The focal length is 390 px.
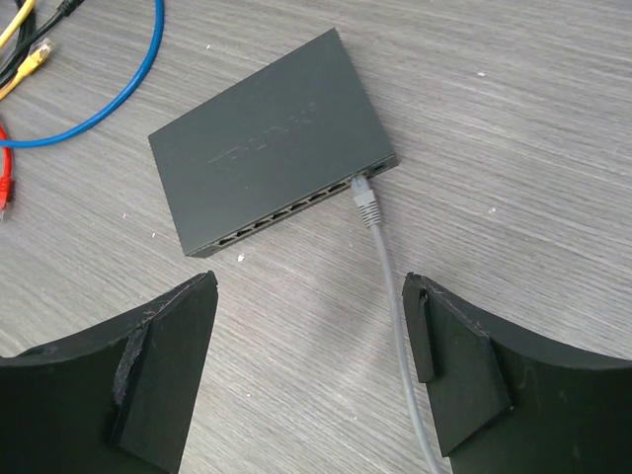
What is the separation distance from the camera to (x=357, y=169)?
0.790 feet

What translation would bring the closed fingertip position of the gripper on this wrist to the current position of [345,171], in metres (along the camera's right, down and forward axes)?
(0.020, -0.059, 0.094)

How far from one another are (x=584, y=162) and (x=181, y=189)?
10.25 inches

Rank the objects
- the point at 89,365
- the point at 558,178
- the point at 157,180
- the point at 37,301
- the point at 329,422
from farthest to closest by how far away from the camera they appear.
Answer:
the point at 37,301 > the point at 157,180 > the point at 329,422 > the point at 558,178 > the point at 89,365

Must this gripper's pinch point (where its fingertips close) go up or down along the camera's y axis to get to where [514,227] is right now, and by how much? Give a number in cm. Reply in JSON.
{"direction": "up", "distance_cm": 2.3}

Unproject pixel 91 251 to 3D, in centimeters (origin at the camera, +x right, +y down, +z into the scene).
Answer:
(-19.1, 1.2, 32.4)

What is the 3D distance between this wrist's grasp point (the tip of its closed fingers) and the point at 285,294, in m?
0.125

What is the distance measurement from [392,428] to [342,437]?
3.4cm

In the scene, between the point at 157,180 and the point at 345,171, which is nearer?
the point at 345,171

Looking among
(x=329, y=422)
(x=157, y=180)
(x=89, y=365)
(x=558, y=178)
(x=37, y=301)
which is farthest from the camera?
(x=37, y=301)

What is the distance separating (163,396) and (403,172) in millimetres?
203

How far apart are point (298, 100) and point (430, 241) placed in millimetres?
127

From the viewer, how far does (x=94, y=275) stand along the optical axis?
320 millimetres

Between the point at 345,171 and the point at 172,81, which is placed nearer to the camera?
the point at 345,171

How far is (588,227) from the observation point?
223mm

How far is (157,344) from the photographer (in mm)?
96

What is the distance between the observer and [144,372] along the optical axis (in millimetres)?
89

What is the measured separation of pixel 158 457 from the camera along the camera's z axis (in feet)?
0.320

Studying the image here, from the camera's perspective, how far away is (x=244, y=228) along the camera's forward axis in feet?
0.855

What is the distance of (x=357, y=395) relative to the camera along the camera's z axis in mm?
248

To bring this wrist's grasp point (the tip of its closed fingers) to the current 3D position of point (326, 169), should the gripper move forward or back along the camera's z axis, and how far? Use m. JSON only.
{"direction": "forward", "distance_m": 0.097}

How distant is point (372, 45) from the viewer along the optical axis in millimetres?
274

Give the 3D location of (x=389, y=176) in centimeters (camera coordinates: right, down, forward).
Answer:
(4.8, -4.1, 26.0)

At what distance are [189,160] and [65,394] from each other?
0.234 meters

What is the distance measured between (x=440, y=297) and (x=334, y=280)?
0.490 feet

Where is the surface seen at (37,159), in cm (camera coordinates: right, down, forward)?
(-26.0, -7.2, 35.5)
